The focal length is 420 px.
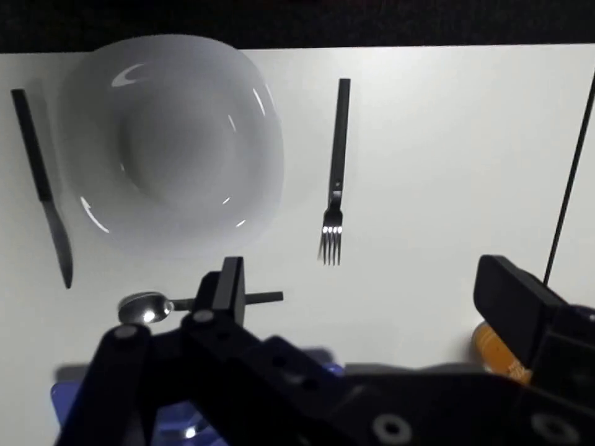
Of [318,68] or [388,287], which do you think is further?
[388,287]

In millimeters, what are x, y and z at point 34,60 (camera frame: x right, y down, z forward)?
(-256, -158, 400)

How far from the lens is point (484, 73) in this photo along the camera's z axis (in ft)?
1.410

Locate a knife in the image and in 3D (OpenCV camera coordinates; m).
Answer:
(33, 152), at (-0.274, -0.074, 0.428)

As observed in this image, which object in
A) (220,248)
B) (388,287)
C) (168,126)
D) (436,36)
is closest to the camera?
(168,126)

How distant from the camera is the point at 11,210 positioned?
450 millimetres

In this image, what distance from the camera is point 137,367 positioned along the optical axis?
0.304 ft

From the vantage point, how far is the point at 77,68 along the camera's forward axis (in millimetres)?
378

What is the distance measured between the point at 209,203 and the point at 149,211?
0.215 feet

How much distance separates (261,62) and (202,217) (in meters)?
0.173

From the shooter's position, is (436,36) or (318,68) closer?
(318,68)

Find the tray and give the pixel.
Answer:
(64,397)

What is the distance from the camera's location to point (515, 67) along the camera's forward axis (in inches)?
16.92

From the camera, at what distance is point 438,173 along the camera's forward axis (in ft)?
1.525

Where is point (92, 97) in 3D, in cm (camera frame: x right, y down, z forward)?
(-19.7, -12.0, 39.7)

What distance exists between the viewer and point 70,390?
1.637 feet

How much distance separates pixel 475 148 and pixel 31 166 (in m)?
0.467

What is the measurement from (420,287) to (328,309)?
11.2cm

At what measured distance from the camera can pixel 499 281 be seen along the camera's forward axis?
0.148m
